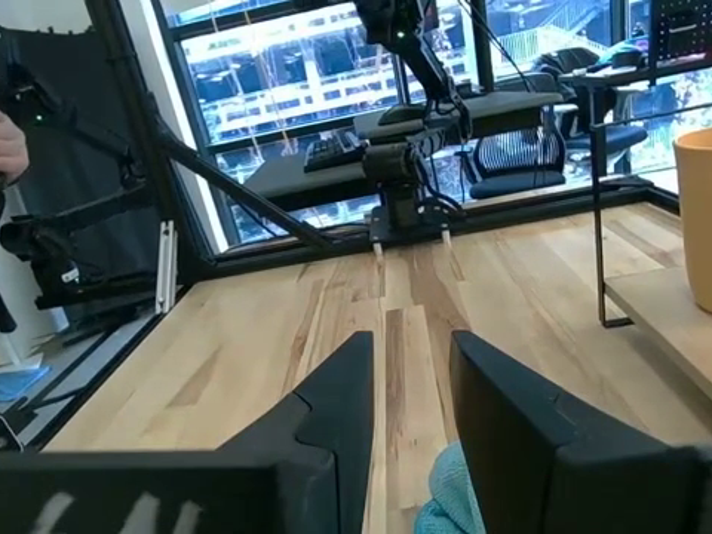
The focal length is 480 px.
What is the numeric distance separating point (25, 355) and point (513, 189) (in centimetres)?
319.0

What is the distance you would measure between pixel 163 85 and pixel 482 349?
410.2 cm

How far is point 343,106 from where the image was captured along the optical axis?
4012 mm

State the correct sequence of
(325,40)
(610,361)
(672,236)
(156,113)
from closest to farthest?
(610,361) → (672,236) → (156,113) → (325,40)

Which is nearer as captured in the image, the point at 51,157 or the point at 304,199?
the point at 304,199

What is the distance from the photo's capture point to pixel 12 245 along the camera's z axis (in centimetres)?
79.8

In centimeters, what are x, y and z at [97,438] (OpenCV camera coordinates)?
(-23.8, 15.8, 44.7)

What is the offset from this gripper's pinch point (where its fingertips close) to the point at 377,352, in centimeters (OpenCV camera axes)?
(0.7, 6.7, 37.4)

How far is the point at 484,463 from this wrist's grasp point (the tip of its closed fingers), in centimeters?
3.1

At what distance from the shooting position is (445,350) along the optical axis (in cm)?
45.8

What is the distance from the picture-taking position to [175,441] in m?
0.41

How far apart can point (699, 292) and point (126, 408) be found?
0.52 meters

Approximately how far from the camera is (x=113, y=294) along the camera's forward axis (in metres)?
0.86

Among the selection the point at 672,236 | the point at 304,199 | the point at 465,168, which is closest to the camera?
the point at 672,236

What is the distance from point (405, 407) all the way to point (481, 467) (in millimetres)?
319

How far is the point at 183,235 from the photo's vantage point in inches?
31.50

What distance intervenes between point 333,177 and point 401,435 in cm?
86.8

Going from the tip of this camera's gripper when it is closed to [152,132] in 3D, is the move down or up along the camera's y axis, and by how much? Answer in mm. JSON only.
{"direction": "up", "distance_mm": 224}

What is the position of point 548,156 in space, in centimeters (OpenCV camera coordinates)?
(125.9, -72.3, 309.8)

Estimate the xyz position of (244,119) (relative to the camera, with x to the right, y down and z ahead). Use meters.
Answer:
(-0.952, -1.260, 4.138)

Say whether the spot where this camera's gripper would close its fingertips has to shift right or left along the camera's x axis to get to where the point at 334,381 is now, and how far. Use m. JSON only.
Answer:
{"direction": "left", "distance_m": 0.018}

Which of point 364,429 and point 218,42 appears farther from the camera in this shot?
point 218,42

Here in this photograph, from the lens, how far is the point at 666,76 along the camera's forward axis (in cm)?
237.1

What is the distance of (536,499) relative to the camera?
6.3 cm

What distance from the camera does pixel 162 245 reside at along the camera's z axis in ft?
2.52

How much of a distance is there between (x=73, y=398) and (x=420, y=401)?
377mm

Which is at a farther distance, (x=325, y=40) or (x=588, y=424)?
(x=325, y=40)
